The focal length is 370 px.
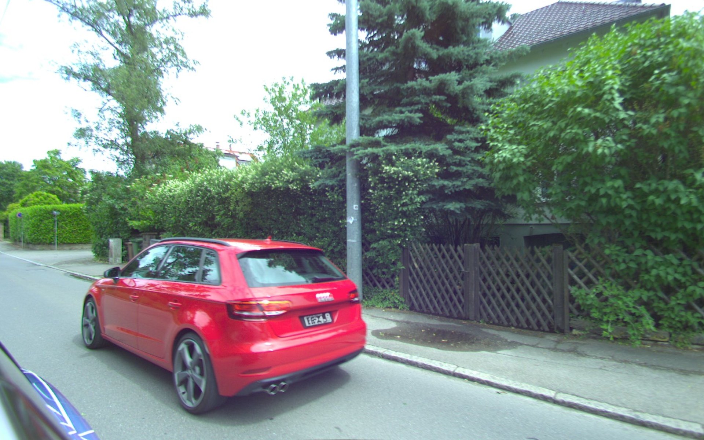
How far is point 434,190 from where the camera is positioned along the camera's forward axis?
683 centimetres

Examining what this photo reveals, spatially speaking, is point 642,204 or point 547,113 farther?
point 547,113

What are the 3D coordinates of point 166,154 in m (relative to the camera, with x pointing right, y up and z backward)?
(-9.60, 3.30, -19.46)

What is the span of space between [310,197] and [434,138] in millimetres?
2940

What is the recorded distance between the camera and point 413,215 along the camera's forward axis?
673 centimetres

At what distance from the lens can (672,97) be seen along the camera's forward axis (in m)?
4.13

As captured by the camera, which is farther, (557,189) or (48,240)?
(48,240)

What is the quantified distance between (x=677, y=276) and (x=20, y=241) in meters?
43.4

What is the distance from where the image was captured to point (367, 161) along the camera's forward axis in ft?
22.3

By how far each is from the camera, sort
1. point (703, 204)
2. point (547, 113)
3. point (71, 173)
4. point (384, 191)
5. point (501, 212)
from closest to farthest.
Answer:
point (703, 204)
point (547, 113)
point (384, 191)
point (501, 212)
point (71, 173)

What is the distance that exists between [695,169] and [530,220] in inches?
329

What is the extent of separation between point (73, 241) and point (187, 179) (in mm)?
21787

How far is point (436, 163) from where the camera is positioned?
6.80 meters

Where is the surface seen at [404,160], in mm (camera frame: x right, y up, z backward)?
(1030, 1021, -6543)

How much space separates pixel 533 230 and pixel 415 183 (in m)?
8.08

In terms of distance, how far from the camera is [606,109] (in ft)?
14.4

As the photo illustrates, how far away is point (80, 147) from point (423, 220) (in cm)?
1887

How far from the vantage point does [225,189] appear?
10287 mm

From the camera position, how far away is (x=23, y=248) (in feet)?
90.8

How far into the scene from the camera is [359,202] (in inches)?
282

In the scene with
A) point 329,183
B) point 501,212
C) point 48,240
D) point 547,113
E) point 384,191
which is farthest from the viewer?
point 48,240

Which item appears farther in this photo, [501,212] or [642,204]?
[501,212]

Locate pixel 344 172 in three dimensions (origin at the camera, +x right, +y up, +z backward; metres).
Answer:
(-0.05, 0.90, -7.35)
